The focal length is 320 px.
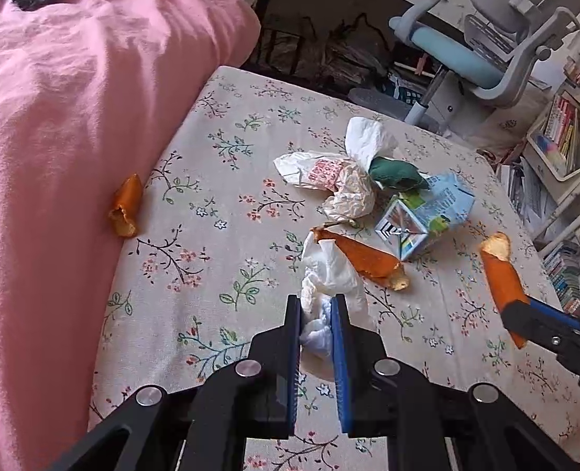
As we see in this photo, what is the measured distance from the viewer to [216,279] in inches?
8.64

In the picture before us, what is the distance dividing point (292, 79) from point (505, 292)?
146.7 cm

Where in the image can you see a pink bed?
(25,119)

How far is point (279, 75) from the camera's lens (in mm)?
1382

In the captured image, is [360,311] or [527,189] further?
[527,189]

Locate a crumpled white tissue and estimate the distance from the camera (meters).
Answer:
(329, 282), 0.125 meters

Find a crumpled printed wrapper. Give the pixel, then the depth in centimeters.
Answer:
(335, 182), 28.9 centimeters

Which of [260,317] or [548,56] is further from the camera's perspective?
[548,56]

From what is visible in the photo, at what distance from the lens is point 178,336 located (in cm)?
18.4

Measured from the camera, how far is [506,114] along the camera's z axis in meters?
0.885

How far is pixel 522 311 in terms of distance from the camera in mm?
149

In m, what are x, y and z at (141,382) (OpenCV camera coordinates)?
(-0.086, 0.084, 0.158)

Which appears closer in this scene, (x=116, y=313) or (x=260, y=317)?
(x=116, y=313)

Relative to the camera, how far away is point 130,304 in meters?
0.185

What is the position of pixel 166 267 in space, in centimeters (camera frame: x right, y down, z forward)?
(-8.4, 2.2, 20.9)

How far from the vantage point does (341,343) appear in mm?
92

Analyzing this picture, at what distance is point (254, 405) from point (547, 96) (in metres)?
1.268

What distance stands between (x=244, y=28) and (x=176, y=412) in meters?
0.643

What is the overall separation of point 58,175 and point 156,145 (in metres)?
0.113

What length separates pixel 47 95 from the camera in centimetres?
18.6
